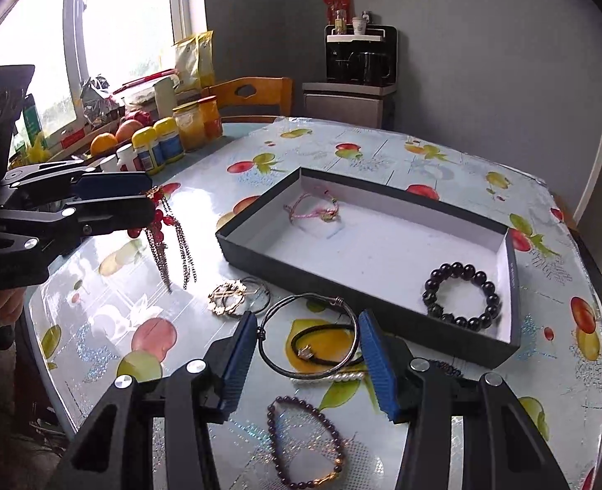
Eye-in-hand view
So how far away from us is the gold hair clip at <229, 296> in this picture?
around 24.0cm

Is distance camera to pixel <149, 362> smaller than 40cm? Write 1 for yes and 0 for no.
1

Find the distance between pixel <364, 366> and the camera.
around 17.7cm

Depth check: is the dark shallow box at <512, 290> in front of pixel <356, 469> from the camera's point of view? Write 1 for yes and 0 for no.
0

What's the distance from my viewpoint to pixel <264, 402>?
around 16.1cm

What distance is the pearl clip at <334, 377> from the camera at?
around 16.9cm

